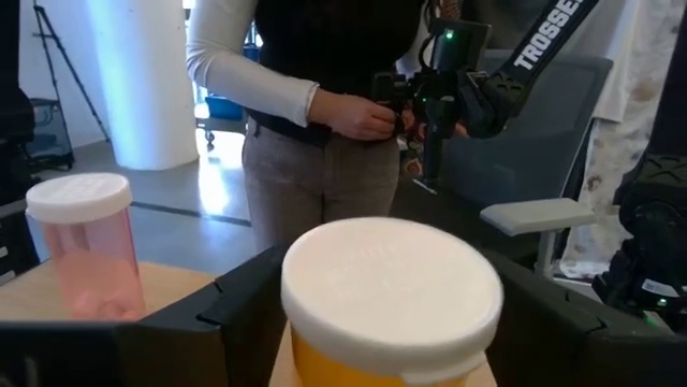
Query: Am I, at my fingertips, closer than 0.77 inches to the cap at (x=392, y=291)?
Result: nope
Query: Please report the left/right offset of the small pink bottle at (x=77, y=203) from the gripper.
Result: left 10 centimeters
